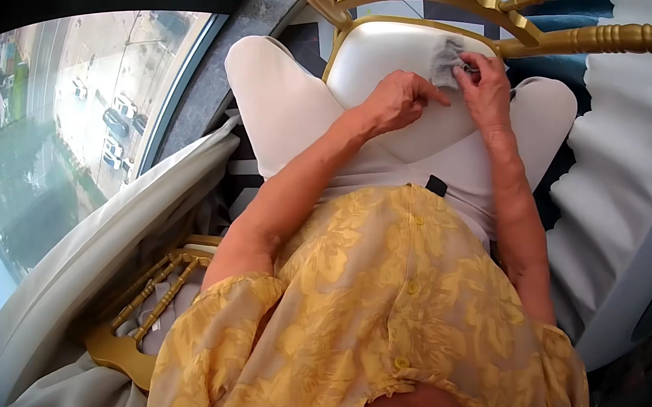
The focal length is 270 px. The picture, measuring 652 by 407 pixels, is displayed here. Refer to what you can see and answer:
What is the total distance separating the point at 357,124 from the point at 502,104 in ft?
0.710

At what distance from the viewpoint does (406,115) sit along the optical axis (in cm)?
33.7

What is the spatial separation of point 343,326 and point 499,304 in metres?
0.161

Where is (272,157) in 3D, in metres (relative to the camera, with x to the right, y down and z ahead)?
(-0.095, -0.081, 0.477)

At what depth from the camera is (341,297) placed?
0.693ft

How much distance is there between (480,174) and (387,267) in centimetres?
27.6

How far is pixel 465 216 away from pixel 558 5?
0.736 m

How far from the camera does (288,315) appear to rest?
0.211 metres

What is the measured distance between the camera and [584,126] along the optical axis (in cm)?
35.4

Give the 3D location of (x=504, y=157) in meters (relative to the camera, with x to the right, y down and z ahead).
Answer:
(0.247, -0.059, 0.317)

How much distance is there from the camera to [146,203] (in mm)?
508

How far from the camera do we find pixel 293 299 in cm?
22.5

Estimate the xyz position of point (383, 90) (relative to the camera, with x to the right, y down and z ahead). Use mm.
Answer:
(77, -152, 341)

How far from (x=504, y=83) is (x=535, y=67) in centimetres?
42.1

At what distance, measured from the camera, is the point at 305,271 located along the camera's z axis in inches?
9.78

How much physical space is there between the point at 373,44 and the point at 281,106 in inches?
7.44

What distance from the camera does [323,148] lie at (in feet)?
1.110

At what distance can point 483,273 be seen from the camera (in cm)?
24.4
